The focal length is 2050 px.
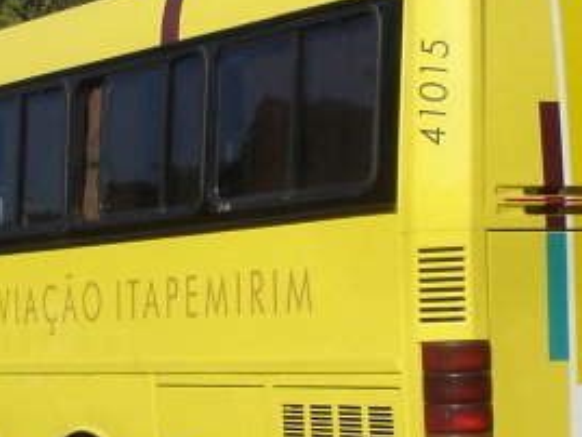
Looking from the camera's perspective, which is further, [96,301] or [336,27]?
[96,301]

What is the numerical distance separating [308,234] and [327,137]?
42 cm

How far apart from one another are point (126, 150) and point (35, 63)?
4.02 ft

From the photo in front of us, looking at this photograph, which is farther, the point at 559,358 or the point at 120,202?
the point at 120,202

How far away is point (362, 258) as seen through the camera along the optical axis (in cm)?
843

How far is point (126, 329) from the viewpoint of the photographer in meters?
10.1

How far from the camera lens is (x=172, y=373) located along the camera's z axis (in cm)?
972

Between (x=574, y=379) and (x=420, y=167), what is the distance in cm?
107

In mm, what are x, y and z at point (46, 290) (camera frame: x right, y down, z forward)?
(-1309, 388, 10924)

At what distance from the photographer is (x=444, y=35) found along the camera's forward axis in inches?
324

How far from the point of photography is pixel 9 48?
38.1 ft

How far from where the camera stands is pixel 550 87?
8379mm

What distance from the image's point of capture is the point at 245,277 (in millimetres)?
9197

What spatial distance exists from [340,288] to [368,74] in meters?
0.90

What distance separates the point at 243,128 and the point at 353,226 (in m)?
1.08

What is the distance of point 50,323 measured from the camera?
10.9 meters

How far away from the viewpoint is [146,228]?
9996 mm

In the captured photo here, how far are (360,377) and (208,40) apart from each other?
6.65 ft

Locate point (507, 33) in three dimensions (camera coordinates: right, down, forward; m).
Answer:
(0.87, -0.75, 8.33)

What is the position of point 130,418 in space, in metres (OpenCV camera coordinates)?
(-0.79, 0.99, 10.06)
